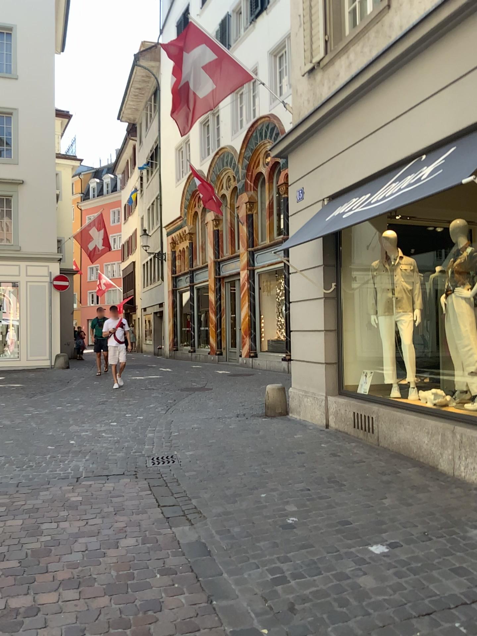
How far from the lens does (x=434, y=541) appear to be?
314 centimetres

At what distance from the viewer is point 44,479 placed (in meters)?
4.54

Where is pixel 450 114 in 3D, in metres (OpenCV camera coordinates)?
(1.80, -1.73, 4.52)

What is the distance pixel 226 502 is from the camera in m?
3.97

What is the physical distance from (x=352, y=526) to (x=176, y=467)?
6.43 ft

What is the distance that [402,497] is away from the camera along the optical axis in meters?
3.91

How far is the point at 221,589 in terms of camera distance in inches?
107

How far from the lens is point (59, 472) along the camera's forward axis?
15.6 ft

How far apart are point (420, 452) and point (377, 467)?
1.44 feet

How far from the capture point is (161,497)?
4.09 metres

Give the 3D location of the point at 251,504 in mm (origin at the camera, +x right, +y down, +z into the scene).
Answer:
(84, 1387, 3900)

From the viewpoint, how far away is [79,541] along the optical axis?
10.7 feet

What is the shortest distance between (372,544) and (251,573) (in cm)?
78

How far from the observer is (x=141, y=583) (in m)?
2.75

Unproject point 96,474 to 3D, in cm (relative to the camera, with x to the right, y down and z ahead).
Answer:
(-125, 139, 464)
